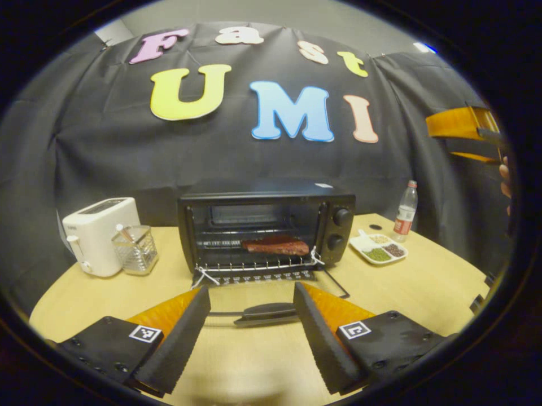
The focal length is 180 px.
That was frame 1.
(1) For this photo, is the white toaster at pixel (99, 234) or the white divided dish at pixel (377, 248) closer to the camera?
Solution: white toaster
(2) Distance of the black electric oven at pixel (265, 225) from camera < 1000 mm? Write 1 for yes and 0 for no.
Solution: 1
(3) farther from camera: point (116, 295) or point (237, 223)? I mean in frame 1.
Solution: point (237, 223)
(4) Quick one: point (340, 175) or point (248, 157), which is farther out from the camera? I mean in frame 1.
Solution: point (340, 175)
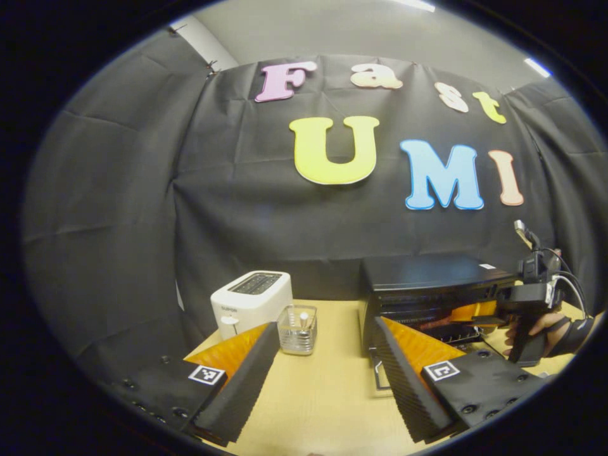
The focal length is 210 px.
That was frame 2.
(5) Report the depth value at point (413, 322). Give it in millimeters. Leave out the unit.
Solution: 329
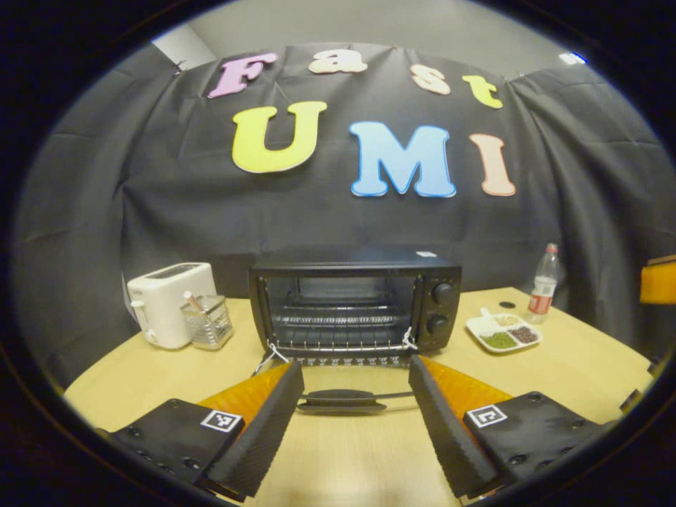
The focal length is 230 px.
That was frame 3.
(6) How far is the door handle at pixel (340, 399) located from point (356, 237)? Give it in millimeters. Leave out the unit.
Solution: 572
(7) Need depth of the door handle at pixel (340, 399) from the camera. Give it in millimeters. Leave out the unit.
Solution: 240
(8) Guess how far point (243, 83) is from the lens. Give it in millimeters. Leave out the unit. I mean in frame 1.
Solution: 592
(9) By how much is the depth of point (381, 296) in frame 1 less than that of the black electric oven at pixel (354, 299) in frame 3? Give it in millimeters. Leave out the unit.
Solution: 300
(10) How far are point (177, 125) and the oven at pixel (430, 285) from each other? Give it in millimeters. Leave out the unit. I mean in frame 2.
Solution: 1086
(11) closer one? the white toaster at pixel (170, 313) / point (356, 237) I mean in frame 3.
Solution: white toaster at pixel (170, 313)
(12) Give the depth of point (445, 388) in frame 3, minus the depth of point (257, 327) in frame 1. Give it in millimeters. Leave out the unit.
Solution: -138
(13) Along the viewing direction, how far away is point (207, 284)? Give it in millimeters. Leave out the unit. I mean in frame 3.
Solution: 532
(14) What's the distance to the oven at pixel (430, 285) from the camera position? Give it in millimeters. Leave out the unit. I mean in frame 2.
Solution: 315
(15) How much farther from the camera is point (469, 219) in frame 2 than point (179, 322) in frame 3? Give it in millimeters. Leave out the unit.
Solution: 236
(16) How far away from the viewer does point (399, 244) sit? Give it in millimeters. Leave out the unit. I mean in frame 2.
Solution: 683
